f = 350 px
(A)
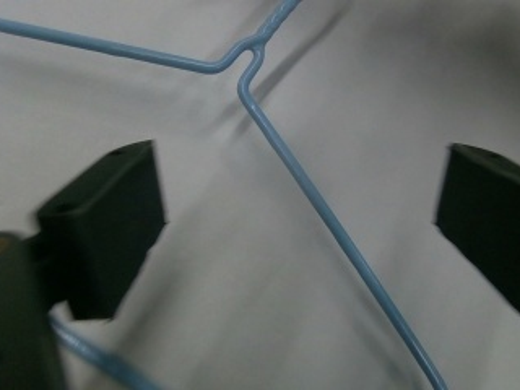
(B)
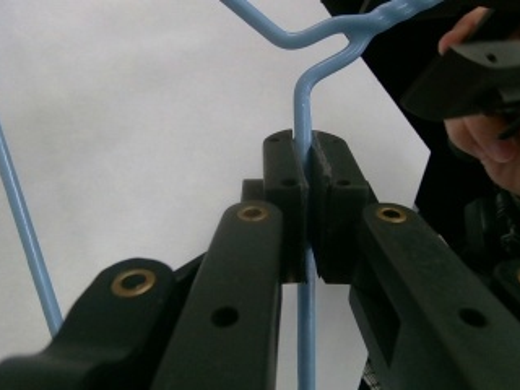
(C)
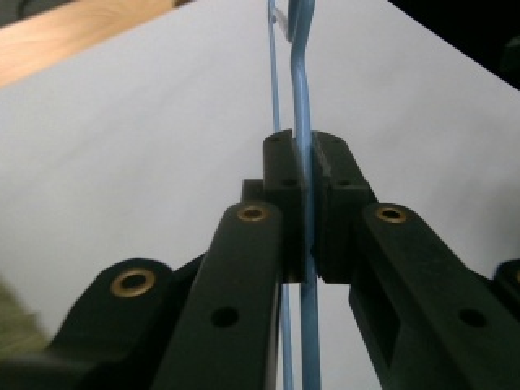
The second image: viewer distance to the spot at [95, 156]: 18.6 cm
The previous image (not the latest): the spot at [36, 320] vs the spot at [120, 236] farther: the spot at [120, 236]
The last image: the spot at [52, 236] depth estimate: 29.8 cm
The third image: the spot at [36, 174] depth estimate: 32.0 cm
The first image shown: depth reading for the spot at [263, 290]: 12.9 cm
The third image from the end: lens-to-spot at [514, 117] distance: 18.5 cm
